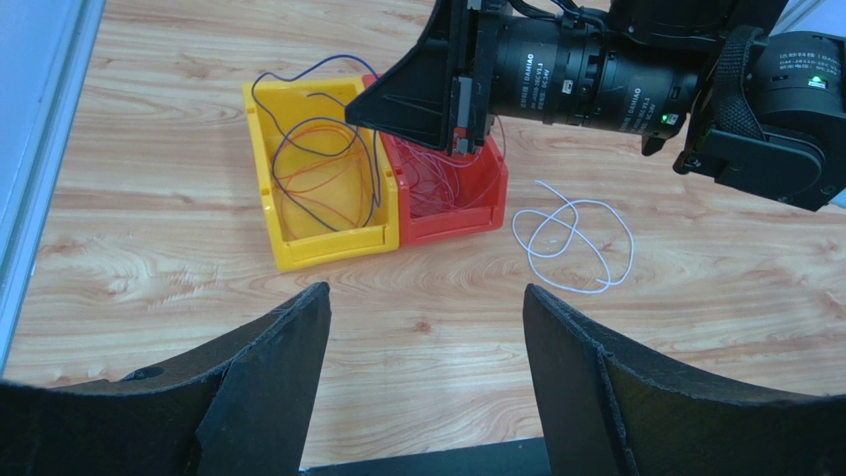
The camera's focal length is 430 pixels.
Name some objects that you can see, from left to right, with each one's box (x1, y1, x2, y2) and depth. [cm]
- yellow plastic bin: [243, 77, 399, 271], 46.2 cm
- red plastic bin: [380, 134, 508, 246], 48.2 cm

